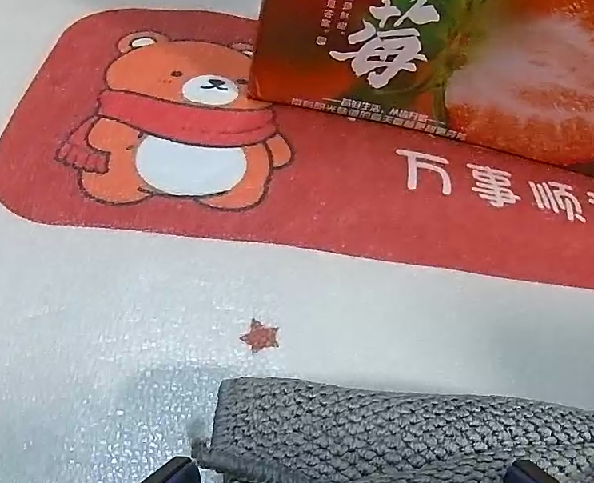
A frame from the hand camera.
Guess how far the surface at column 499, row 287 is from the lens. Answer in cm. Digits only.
23.4
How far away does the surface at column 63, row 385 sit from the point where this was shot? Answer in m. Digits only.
0.171
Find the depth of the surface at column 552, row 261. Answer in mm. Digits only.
252
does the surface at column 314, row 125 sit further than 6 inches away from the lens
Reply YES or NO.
YES
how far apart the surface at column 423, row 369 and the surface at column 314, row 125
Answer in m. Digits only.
0.133
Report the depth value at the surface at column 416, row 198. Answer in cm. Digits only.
26.0
